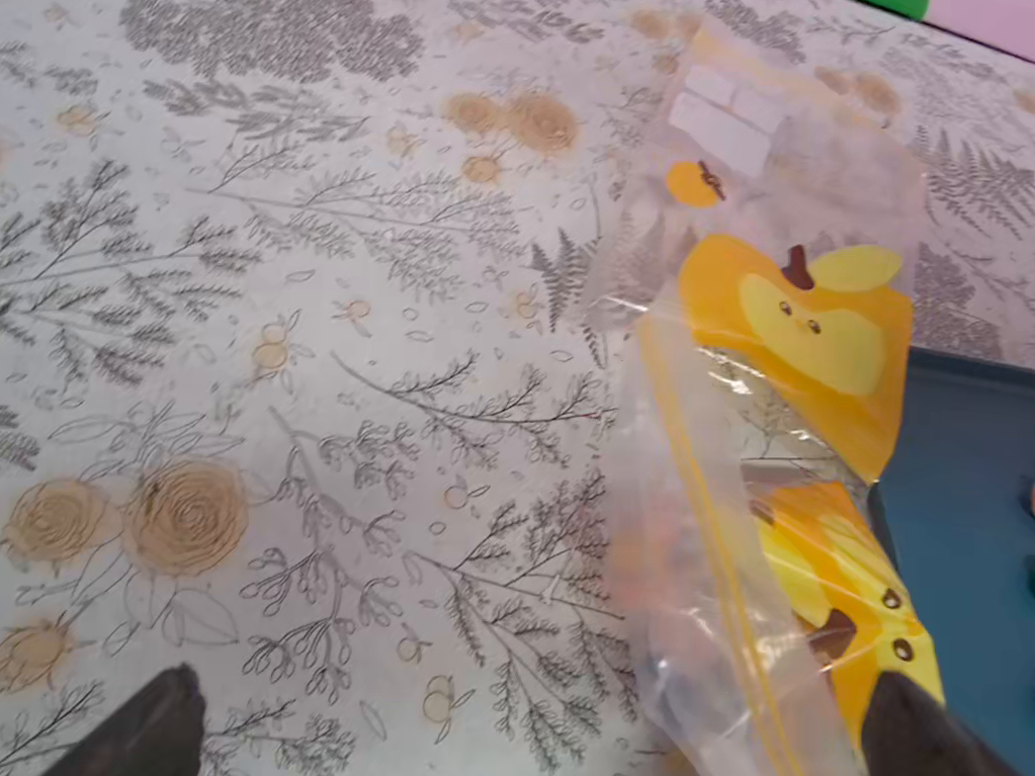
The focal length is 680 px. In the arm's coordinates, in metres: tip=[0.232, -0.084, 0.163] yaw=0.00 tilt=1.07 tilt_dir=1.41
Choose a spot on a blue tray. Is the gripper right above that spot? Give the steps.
Blue tray: at (957, 526)
Where the gripper would land: (400, 747)
Error right in the image: about 0.247 m
Error up in the image: about 0.084 m
Image right, in the arm's axes = (cos(yaw), sin(yaw)) = (cos(0.00), sin(0.00)) = (1.000, 0.000)
Image up, in the arm's axes = (-sin(yaw), cos(yaw)) = (0.000, 1.000)
Move = error right * image right + error up * image up = 0.247 * (1.000, 0.000) + 0.084 * (0.000, 1.000) = (0.247, 0.084) m
Goal = tip + move = (0.232, -0.084) + (0.247, 0.084) = (0.479, 0.000) m
Length of the move = sqrt(0.247^2 + 0.084^2) = 0.261 m
Lined up (within 0.02 m)? 0.261 >= 0.02, so no
